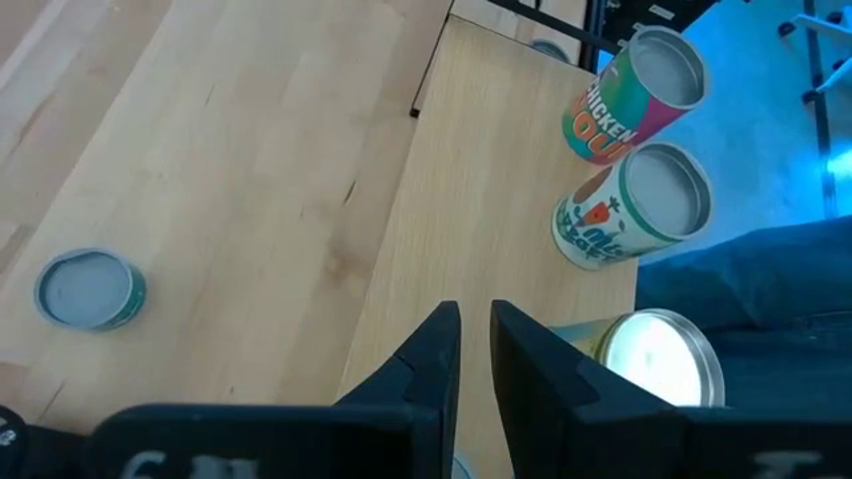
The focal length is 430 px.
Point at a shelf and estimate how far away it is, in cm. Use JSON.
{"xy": [465, 200], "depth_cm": 31.1}
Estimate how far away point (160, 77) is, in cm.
42.8
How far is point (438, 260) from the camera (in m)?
0.292
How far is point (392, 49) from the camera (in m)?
0.509
